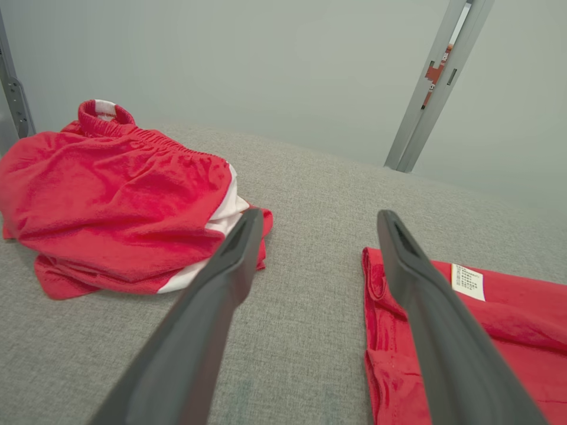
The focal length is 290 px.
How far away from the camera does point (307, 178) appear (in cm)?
34.0

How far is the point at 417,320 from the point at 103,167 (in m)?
0.24

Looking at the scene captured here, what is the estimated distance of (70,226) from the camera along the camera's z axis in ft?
0.61

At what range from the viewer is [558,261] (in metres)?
0.29

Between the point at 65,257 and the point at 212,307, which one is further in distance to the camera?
the point at 65,257

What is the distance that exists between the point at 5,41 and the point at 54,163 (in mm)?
814

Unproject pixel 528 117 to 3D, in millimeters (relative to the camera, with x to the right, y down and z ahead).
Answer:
(562, -218, 595)

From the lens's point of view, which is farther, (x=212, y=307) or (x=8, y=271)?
(x=8, y=271)

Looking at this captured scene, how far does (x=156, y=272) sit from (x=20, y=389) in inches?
3.22

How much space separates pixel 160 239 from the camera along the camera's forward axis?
0.644 ft

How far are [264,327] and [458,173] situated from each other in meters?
0.72

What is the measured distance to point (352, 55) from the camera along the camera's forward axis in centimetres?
59.4

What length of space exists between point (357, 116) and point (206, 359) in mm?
685

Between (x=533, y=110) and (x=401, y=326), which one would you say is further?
(x=533, y=110)

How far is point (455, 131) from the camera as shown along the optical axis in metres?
0.65

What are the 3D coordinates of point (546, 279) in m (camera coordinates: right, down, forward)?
(0.261, 0.068, 0.260)

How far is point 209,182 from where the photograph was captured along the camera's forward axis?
0.757ft

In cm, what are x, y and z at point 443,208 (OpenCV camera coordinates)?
(19.8, -0.5, 34.1)

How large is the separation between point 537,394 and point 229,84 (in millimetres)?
719

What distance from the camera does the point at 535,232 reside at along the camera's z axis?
0.34 meters

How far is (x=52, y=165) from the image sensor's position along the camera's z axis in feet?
0.68

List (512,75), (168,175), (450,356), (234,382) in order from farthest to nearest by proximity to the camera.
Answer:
(512,75)
(168,175)
(234,382)
(450,356)

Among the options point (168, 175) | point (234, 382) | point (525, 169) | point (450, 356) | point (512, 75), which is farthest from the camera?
point (525, 169)
